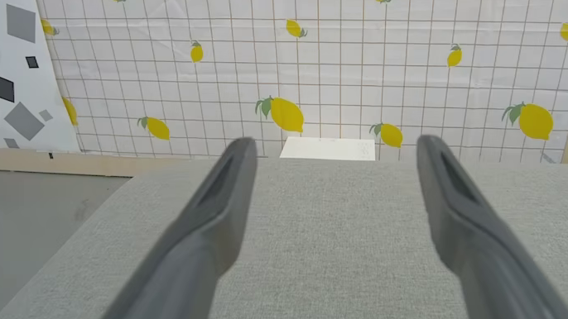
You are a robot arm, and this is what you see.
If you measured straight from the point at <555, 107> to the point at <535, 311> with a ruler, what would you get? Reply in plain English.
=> Straight-line distance, the point at <555, 107> to the point at <535, 311>: 39.5 inches.
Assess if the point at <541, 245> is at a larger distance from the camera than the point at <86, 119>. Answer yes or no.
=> No
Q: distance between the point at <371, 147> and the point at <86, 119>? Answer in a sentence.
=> The distance separating the point at <371, 147> and the point at <86, 119> is roughly 28.5 inches.
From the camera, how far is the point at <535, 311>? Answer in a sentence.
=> The point at <535, 311> is at a depth of 2.3 inches.
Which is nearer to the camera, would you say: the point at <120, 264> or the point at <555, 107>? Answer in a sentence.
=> From the camera's viewpoint, the closer of the point at <120, 264> and the point at <555, 107> is the point at <120, 264>.
